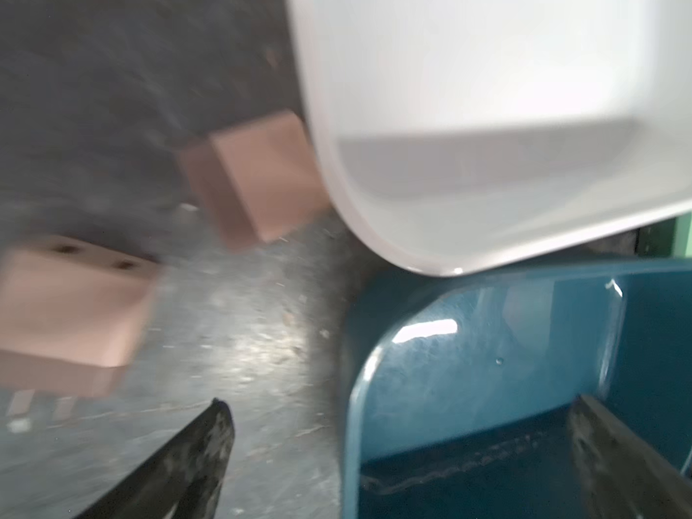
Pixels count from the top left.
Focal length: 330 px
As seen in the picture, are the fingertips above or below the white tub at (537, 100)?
below
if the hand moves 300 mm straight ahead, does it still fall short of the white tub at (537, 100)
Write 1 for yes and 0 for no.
0
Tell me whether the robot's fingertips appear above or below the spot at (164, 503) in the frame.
above
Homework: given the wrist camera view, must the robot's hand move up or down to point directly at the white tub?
up
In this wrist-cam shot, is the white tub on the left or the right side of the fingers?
right
